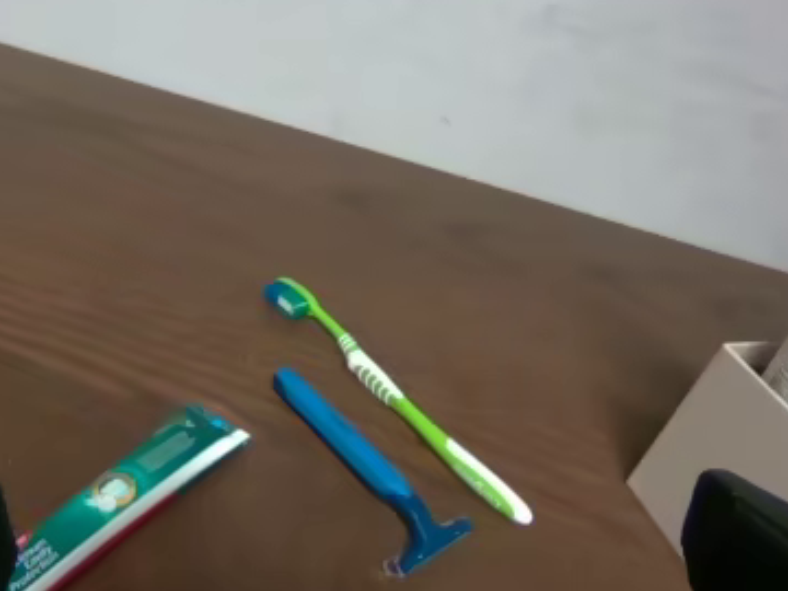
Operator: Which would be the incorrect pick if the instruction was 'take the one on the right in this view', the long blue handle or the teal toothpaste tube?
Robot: the teal toothpaste tube
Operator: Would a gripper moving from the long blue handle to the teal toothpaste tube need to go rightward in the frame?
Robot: no
